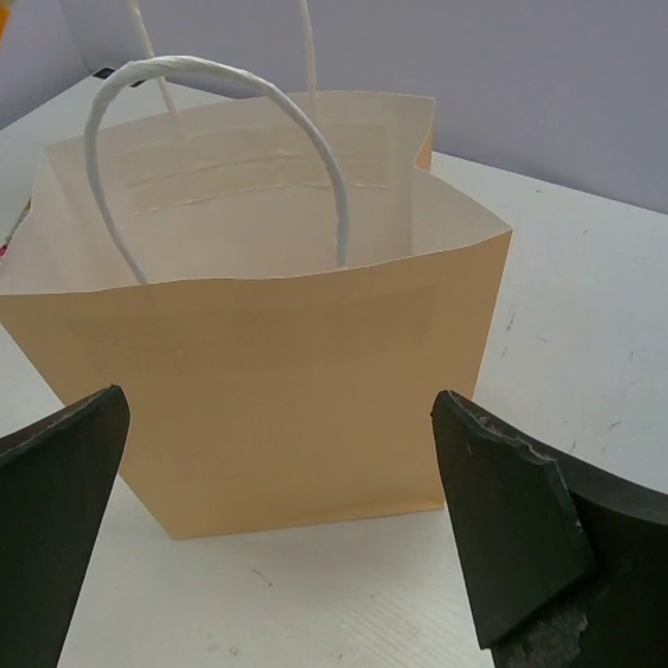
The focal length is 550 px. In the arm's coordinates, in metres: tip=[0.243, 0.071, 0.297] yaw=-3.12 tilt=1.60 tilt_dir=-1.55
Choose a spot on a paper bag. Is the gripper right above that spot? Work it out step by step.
Paper bag: at (281, 372)
Where the gripper would land: (332, 644)
Error right in the image ≈ -0.012 m
Error up in the image ≈ 0.069 m
Image right, in the arm's axes = (cos(yaw), sin(yaw)) = (cos(-3.12), sin(-3.12)) = (-1.000, -0.022)
Image up, in the arm's axes = (-sin(yaw), cos(yaw)) = (0.022, -1.000)
Move = error right × image right + error up × image up = -0.012 × (-1.000, -0.022) + 0.069 × (0.022, -1.000) = (0.014, -0.069) m
Goal = tip + move = (0.243, 0.071) + (0.014, -0.069) = (0.257, 0.002) m
Length of the move = √(0.014² + (-0.069)²) = 0.070 m
Lined up (within 0.02 m)? 0.070 ≥ 0.02, so no
